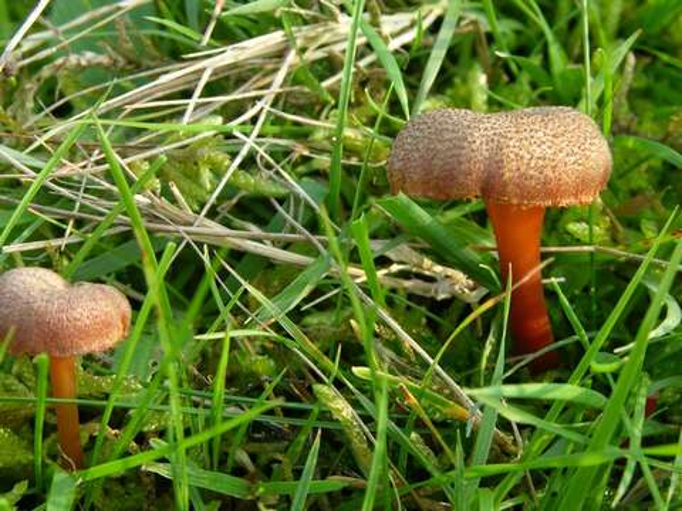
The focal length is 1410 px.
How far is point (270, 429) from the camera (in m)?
0.232
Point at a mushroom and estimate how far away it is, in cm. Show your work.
Pixel: (507, 186)
Edges: (465, 110), (556, 365)
Size in the image = sqrt((556 - 465)^2 + (365 - 110)^2) = 271 px
Actual size ≈ 4.2 cm
Depth = focal length * actual size / size in the image = 1410 * 4.2 / 271 = 21.9 cm
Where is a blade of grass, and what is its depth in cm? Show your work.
Pixel: (40, 416)
Edges: (39, 491), (41, 354)
Size in the image = sqrt((41 - 39)^2 + (491 - 354)^2) = 137 px
Actual size ≈ 1.9 cm
Depth = focal length * actual size / size in the image = 1410 * 1.9 / 137 = 19.6 cm
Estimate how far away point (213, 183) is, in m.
0.271
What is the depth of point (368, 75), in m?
0.295
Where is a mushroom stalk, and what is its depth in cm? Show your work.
Pixel: (526, 268)
Edges: (512, 205), (540, 371)
Size in the image = sqrt((540 - 512)^2 + (371 - 205)^2) = 168 px
Actual size ≈ 2.8 cm
Depth = focal length * actual size / size in the image = 1410 * 2.8 / 168 = 23.5 cm
